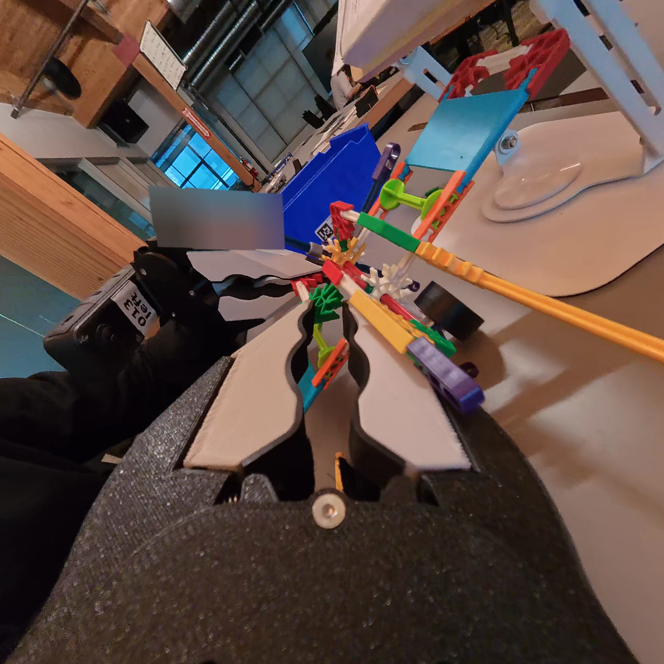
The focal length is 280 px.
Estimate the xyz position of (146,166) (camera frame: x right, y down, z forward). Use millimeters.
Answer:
(-3264, -2917, 4910)

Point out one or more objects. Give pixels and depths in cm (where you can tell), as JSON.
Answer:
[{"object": "deep blue plastic bin", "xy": [323, 180], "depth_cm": 42.0}, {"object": "pale grey tabletop", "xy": [538, 449], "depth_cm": 13.7}, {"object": "small black-and-white sticker", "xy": [325, 230]}]

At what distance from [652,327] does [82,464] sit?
566mm

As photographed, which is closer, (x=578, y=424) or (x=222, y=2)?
(x=578, y=424)

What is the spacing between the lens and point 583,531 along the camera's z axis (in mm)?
112

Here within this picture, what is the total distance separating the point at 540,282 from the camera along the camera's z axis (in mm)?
186

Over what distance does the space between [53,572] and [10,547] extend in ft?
0.140

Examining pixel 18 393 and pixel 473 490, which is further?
pixel 18 393

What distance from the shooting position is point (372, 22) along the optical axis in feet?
0.560

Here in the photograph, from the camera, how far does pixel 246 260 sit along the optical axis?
0.628 ft

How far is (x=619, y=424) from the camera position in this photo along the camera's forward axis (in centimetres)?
12.4

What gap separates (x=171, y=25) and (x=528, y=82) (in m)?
6.118

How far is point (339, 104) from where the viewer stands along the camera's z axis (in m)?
3.715

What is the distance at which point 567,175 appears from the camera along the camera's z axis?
0.712 feet

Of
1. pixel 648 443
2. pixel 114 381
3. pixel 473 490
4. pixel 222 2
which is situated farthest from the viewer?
pixel 222 2

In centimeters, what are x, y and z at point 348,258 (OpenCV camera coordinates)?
(1.2, -5.1, 19.3)

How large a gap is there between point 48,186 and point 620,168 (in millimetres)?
1027

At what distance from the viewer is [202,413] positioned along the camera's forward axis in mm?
74
